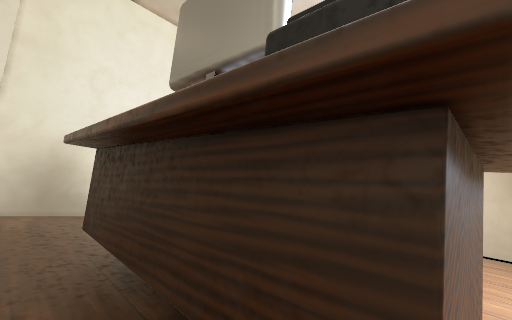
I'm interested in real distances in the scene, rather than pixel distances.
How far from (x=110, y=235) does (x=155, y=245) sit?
0.50 m

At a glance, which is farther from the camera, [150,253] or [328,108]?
[150,253]

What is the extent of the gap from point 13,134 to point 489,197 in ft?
19.06

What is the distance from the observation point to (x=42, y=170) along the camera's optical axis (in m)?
2.86

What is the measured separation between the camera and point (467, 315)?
526 mm

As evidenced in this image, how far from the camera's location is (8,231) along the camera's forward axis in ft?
6.86

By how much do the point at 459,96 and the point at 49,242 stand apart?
250.4 centimetres

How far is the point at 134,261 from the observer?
1.02m

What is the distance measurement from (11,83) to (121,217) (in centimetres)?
267.5

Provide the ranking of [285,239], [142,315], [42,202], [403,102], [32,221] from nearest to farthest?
[403,102] → [285,239] → [142,315] → [32,221] → [42,202]

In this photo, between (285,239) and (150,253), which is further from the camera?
(150,253)

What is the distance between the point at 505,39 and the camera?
227 mm

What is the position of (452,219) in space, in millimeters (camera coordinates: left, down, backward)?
(-303, 92, -394)

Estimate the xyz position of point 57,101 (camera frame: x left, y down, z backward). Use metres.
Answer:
(2.298, -0.677, -2.957)

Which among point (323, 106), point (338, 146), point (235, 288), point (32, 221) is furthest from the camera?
point (32, 221)

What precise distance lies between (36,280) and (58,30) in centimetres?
296.0

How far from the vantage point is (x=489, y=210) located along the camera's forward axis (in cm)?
342.6

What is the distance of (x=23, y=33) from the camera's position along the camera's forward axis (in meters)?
2.75

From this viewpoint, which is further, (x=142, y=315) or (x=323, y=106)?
(x=142, y=315)

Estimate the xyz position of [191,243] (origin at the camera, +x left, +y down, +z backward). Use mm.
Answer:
(192, 249, -760)

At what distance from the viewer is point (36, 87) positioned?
2.83 meters

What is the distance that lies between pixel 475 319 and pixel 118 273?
1591 millimetres

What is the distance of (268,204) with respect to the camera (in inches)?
22.57
